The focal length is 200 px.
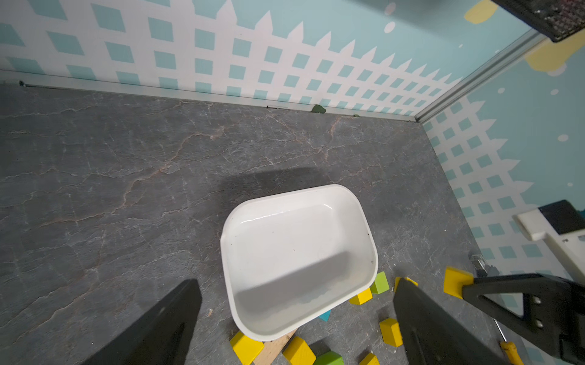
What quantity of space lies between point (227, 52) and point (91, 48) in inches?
7.63

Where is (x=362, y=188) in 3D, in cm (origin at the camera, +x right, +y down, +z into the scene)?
(15.7, 2.5, 47.8)

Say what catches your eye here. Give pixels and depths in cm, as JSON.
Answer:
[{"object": "tub", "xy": [228, 240], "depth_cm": 27.1}]

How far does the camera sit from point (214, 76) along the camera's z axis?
0.397m

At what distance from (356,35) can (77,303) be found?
562 mm

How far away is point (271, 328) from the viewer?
10.38 inches

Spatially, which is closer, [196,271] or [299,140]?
[196,271]

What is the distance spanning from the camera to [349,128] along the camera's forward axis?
53.8 cm

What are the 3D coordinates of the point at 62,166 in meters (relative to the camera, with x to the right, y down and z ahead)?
(-0.307, -0.013, 0.268)

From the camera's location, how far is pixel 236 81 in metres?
0.420

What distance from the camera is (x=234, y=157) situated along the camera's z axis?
1.225ft

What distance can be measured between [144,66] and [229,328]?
41.1cm

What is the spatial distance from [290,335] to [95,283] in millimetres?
255

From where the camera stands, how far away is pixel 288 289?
1.067 feet

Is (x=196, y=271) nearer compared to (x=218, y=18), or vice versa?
(x=196, y=271)

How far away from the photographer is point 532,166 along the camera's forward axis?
51.7 centimetres

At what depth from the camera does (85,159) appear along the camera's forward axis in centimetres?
28.0

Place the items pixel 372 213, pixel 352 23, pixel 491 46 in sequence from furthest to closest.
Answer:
pixel 491 46 → pixel 372 213 → pixel 352 23
